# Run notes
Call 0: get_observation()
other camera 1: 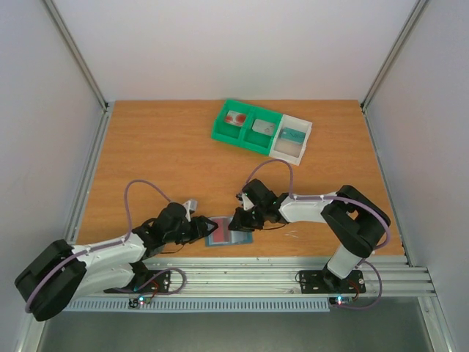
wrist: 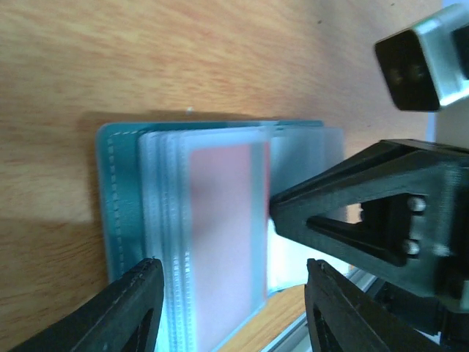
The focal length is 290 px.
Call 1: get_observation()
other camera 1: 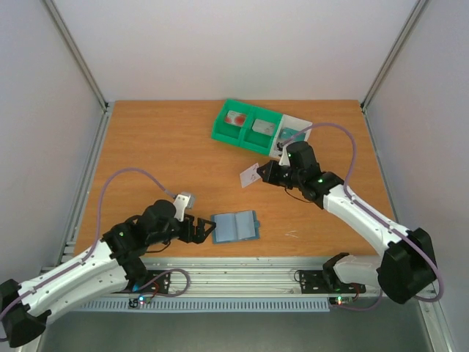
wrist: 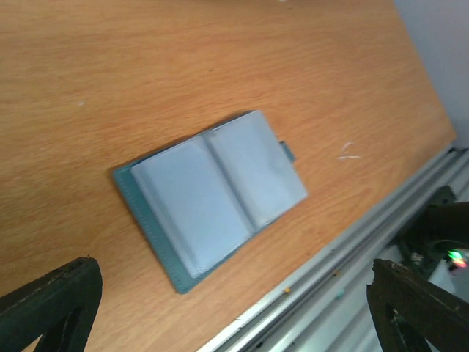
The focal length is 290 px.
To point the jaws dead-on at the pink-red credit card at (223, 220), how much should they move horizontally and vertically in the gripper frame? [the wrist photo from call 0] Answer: Slide 0.005 m left and 0.003 m up.
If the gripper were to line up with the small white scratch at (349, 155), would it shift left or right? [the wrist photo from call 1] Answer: That's right.
